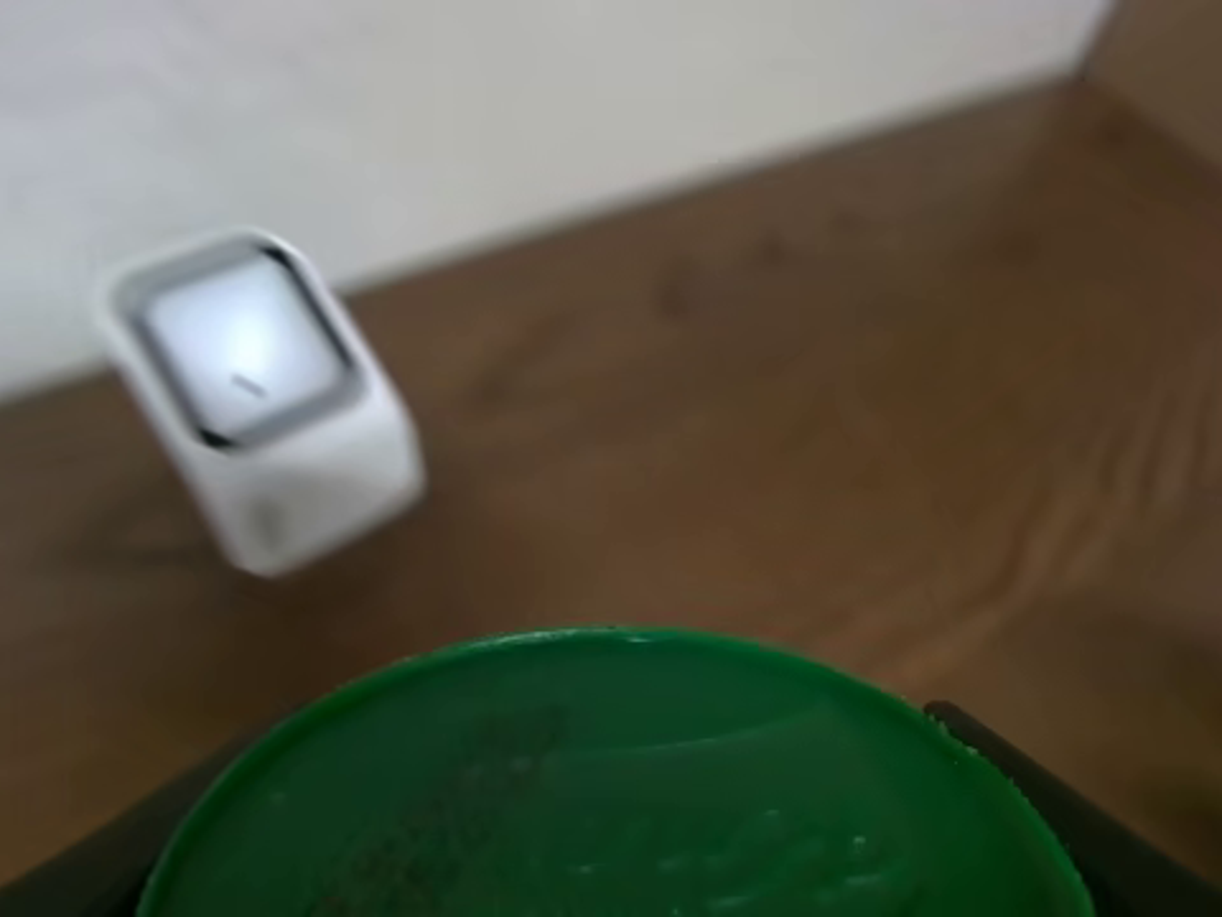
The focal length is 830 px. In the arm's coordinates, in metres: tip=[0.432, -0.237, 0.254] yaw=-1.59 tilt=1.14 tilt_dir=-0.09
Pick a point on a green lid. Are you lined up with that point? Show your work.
Green lid: pixel (571, 773)
Spot straight below the gripper: below the picture
Offset right in the picture: about -0.006 m
Offset up in the picture: about -0.011 m (measured in the arm's xy plane; from this camera angle, the point appears above the landing spot)
Picture right, in the arm's axes = (cos(yaw), sin(yaw)) = (cos(-1.59), sin(-1.59)) = (-0.019, -1.000)
Picture up, in the arm's axes = (-sin(yaw), cos(yaw)) = (1.000, -0.019)
Move = offset right * picture right + offset up * picture up = -0.006 * (-0.019, -1.000) + (-0.011) * (1.000, -0.019) = (-0.011, 0.006) m
Goal = tip + move = (0.432, -0.237) + (-0.011, 0.006) = (0.421, -0.231) m
Distance to move = sqrt((-0.011)^2 + 0.006^2) = 0.013 m
Lined up (within 0.02 m)? 0.013 < 0.02, so yes
